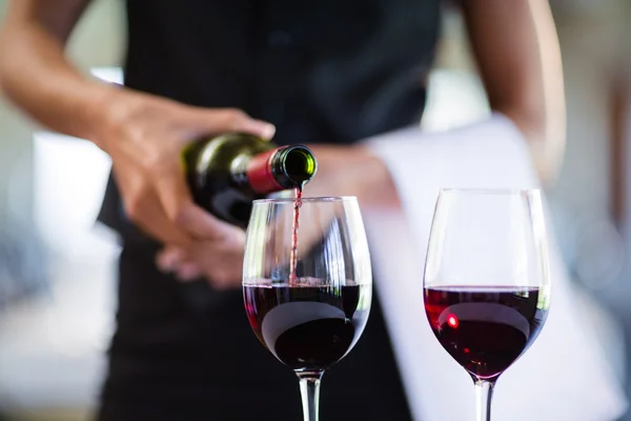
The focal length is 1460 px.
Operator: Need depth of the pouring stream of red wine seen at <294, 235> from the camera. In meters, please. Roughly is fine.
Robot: 0.9 m
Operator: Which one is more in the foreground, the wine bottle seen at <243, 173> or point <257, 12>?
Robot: The wine bottle seen at <243, 173>
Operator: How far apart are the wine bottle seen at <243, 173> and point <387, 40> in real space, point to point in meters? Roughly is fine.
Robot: 0.3 m
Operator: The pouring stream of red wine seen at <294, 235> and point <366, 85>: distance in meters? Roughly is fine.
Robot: 0.4 m
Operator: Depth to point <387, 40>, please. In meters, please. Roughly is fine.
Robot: 1.3 m
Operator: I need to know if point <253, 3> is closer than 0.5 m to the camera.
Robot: Nope
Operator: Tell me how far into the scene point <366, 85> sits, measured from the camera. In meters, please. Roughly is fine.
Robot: 1.3 m
